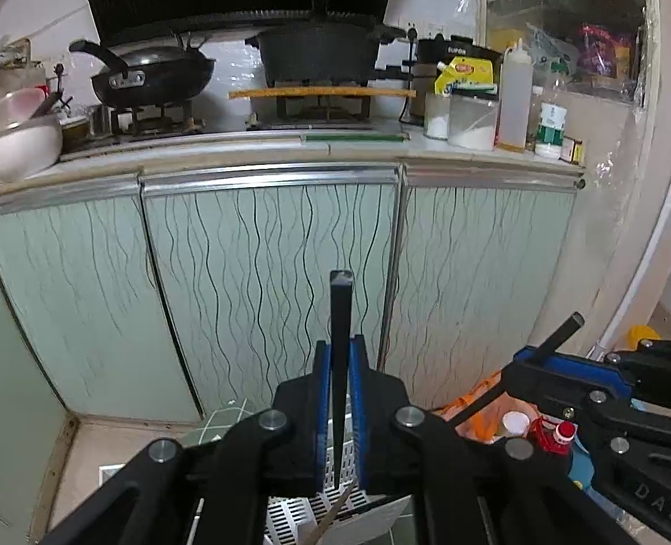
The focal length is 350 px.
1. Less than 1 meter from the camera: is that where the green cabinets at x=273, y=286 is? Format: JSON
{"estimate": true}
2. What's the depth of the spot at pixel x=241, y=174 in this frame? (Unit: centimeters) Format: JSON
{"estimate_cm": 54.2}
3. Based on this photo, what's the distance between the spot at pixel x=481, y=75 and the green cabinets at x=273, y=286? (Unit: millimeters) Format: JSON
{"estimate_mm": 716}
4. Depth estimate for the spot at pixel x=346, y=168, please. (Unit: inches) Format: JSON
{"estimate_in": 22.1}
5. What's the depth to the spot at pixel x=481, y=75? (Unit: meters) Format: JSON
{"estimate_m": 0.727}
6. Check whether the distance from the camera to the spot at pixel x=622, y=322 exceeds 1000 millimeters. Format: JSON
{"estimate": false}
